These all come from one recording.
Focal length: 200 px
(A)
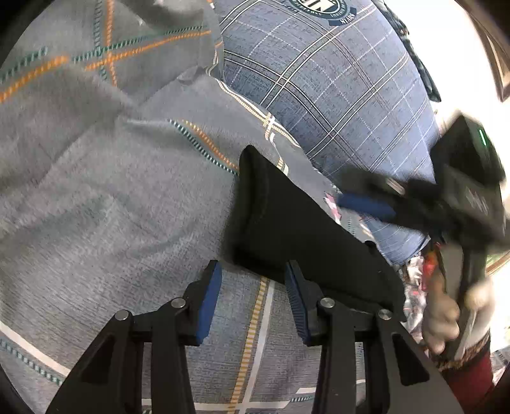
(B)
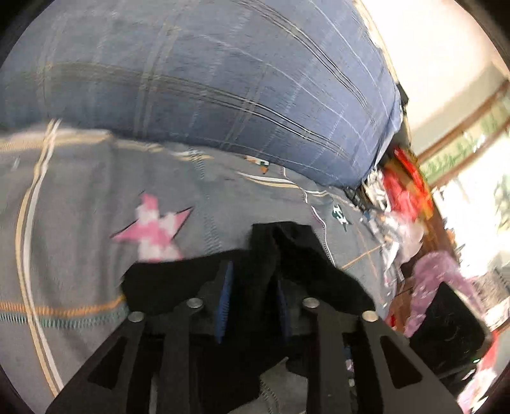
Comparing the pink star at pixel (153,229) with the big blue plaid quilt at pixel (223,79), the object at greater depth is the big blue plaid quilt.
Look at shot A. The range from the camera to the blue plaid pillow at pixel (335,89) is 0.322m.
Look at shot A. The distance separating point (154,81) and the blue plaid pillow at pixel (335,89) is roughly 0.343m.
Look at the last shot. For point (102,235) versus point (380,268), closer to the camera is point (102,235).
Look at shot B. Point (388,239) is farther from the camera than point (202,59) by 0.417m.
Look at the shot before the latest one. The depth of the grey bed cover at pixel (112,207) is 0.093m.
